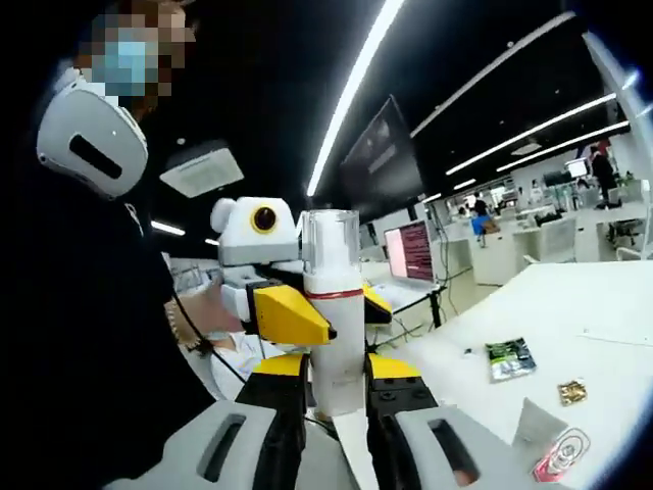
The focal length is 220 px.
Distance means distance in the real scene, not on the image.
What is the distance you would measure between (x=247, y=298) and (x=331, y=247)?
0.066 metres

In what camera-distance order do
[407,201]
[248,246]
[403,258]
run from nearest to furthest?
[248,246] → [407,201] → [403,258]

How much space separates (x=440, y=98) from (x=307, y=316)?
351.3cm

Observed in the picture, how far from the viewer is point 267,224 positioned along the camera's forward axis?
18.9 cm

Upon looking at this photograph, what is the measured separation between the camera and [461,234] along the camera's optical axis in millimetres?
3071

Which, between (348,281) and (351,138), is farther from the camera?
(351,138)

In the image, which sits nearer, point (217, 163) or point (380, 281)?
point (380, 281)

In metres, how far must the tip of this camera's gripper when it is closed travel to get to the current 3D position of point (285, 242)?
0.118

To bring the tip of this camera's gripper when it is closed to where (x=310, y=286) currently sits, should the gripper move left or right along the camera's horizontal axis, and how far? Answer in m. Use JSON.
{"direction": "left", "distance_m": 0.025}

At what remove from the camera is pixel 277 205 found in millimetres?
195

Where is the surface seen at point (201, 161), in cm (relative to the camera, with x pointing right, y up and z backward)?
(-154.8, 103.6, -188.6)

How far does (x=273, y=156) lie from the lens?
10.010 feet

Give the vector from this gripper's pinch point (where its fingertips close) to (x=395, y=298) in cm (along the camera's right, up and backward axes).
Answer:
(19.2, -10.7, -63.4)

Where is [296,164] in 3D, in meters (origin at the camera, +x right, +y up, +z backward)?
(-0.766, 1.578, -3.520)

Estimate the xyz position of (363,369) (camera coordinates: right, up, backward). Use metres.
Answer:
(0.013, -0.061, -0.103)

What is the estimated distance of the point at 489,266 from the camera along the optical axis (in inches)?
96.64

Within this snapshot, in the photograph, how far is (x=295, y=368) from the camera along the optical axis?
8.9 centimetres

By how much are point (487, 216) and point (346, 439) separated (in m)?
3.202

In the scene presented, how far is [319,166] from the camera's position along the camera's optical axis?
3.490 m

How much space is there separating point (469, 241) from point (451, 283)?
0.897m

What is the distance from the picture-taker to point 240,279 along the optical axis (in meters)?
0.141

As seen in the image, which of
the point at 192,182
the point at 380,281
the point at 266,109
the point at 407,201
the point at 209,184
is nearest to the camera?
the point at 407,201

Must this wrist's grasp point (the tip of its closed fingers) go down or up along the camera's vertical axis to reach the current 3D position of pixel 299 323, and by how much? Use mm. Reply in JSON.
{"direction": "up", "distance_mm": 26}

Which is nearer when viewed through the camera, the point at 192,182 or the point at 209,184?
the point at 192,182

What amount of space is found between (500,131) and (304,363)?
5.488 m

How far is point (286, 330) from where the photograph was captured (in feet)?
0.310

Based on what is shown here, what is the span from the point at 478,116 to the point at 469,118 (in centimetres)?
18.2
